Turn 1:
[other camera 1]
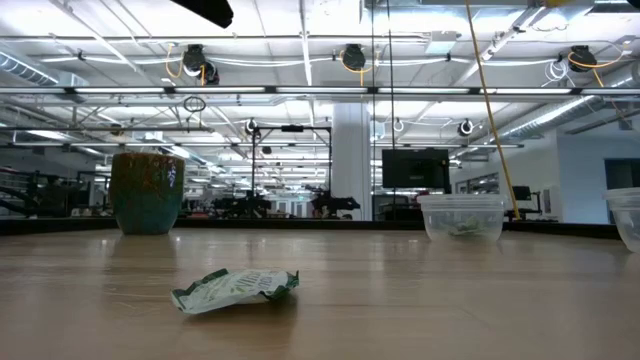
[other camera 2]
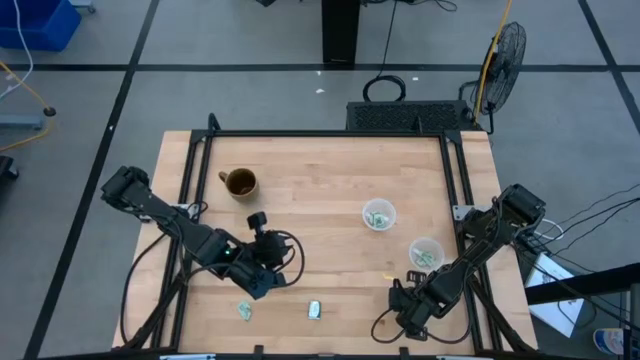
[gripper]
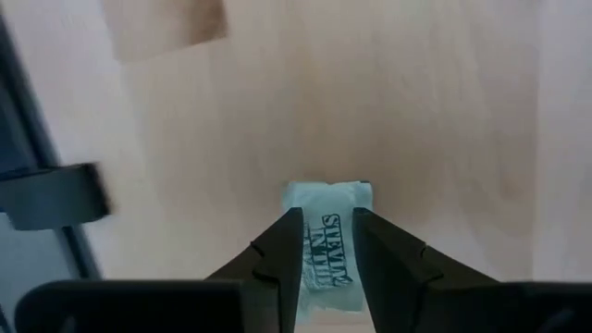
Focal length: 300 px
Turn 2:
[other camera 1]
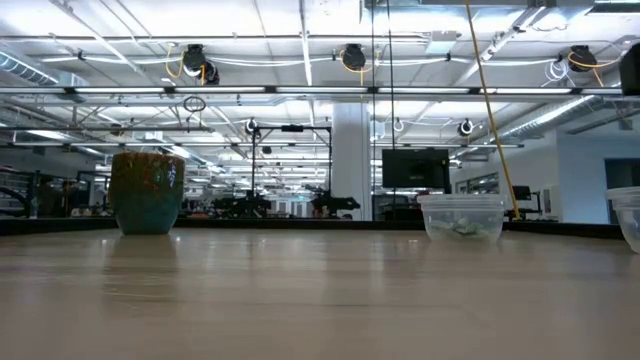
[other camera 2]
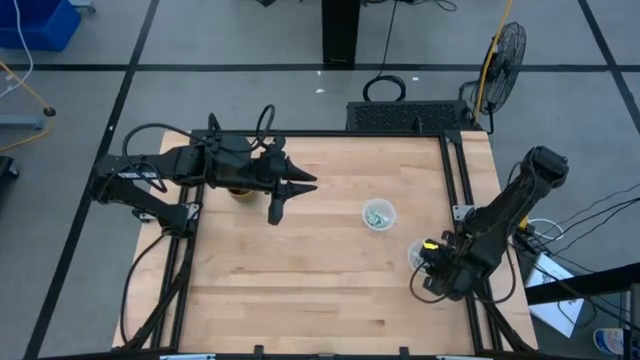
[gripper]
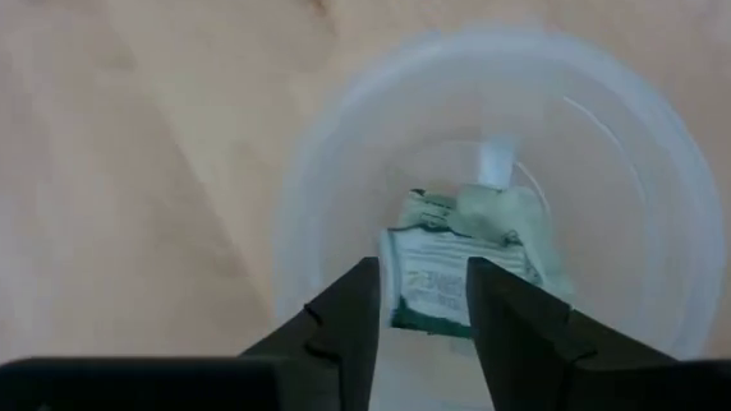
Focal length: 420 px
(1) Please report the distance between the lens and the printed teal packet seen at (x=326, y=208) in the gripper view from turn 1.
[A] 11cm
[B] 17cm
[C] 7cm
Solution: [A] 11cm
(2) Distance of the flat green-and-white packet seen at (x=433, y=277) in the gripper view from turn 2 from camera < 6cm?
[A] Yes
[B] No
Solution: [B] No
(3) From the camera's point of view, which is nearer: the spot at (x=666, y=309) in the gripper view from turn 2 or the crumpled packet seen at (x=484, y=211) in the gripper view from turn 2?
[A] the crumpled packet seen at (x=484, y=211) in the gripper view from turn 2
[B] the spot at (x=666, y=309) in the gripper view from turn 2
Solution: [A] the crumpled packet seen at (x=484, y=211) in the gripper view from turn 2
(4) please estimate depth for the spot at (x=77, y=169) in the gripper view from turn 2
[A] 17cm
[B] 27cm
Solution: [A] 17cm
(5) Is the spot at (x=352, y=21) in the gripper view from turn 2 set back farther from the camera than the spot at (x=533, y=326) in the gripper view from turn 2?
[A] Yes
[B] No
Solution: [A] Yes
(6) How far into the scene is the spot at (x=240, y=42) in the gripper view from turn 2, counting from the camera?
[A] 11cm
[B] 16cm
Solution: [B] 16cm
